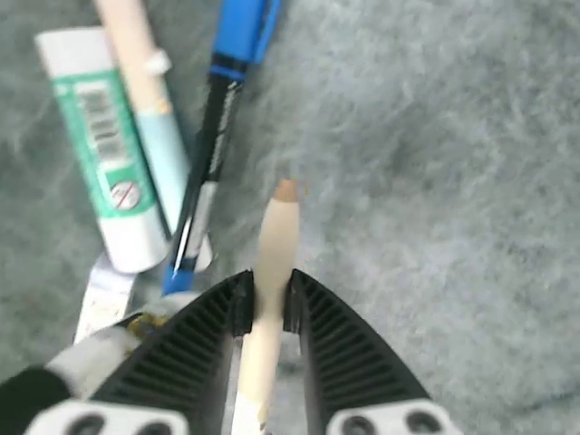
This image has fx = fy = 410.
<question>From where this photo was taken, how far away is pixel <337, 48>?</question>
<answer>134 millimeters.</answer>
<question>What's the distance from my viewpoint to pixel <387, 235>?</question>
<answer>160 millimeters.</answer>
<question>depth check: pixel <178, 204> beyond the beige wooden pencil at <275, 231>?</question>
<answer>Yep.</answer>
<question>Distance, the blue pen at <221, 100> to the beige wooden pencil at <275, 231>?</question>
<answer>47 millimeters.</answer>
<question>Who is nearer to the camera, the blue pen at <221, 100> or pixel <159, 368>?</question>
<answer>Pixel <159, 368>.</answer>
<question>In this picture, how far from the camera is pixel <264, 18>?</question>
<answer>128 millimeters.</answer>
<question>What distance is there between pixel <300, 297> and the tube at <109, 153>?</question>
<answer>79 millimeters.</answer>
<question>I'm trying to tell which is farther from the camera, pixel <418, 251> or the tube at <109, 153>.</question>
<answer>Pixel <418, 251>.</answer>
